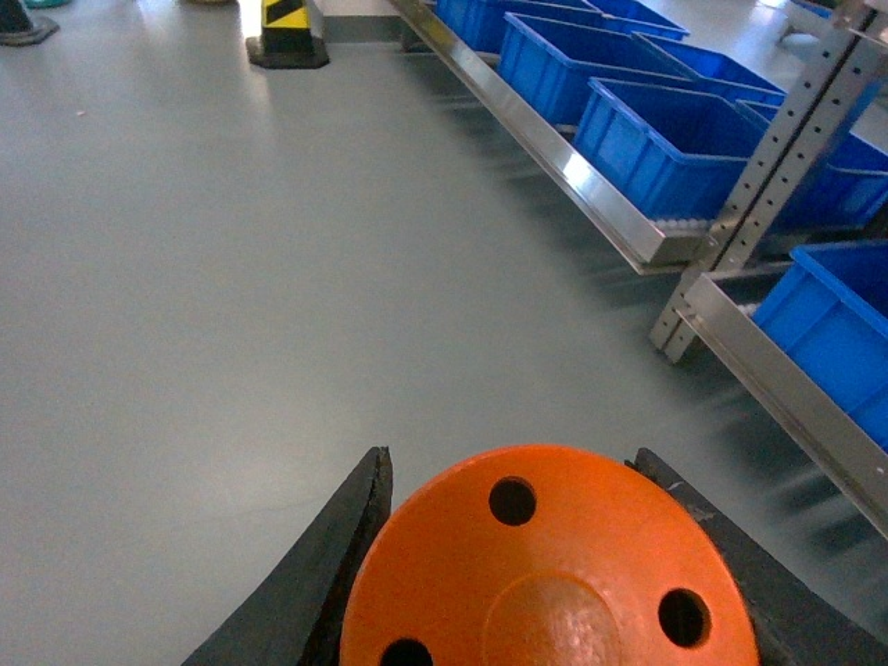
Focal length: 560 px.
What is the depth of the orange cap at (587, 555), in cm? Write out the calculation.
Actual span ~ 4.1 cm
Edges: (368, 555), (719, 555)
Span in pixels = 719 - 368 = 351 px
Depth = focal length * actual span / span in pixels = 560 * 4.1 / 351 = 6.5 cm
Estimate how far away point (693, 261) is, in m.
1.293
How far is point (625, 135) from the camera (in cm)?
129.0
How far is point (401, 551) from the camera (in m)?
0.060
